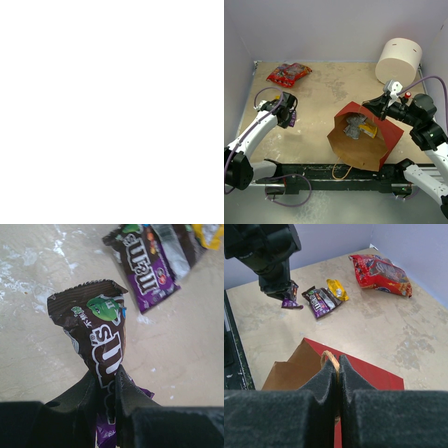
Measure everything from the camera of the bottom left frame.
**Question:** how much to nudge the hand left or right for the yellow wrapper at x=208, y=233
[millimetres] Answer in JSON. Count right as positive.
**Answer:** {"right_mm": 118}

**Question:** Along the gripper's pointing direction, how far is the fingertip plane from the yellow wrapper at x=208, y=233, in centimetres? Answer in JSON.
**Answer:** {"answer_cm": 15.3}

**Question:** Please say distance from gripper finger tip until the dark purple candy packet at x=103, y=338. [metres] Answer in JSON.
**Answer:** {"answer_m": 0.053}

